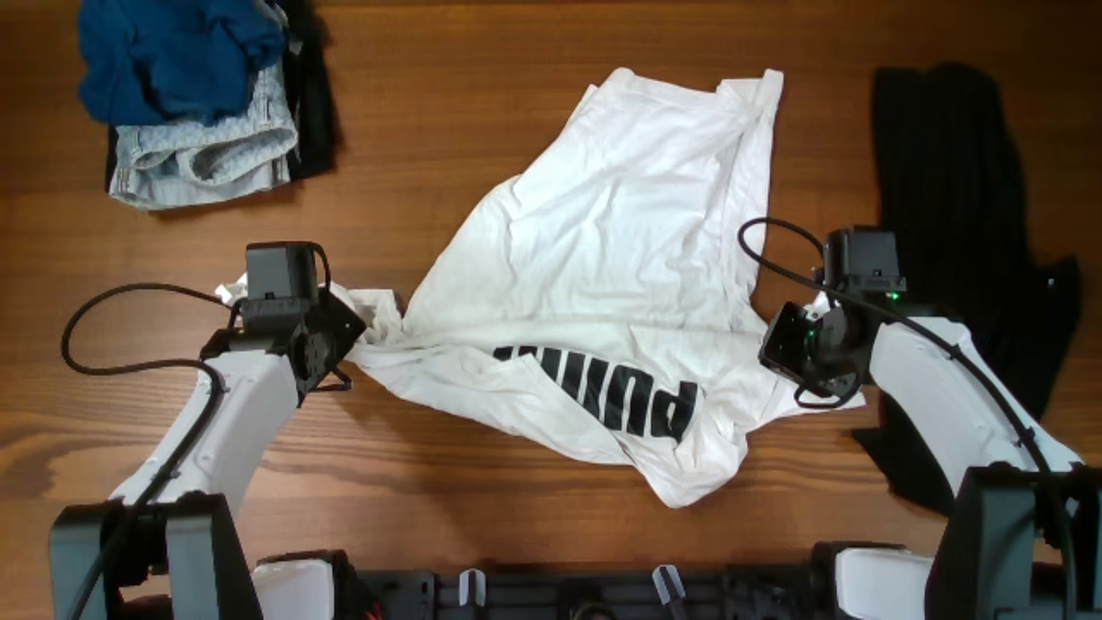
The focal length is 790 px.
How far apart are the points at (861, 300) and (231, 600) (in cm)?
50.3
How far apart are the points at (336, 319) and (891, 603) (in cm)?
56.2
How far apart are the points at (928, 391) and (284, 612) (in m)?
0.488
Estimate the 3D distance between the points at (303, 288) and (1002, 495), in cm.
55.5
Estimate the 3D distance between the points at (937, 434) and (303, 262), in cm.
52.7
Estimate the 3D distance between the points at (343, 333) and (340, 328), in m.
0.006
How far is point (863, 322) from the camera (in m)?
0.632
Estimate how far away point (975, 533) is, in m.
0.432
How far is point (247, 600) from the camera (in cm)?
45.7
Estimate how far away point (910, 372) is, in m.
0.568
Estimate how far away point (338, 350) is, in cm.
80.7
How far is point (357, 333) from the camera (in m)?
0.808
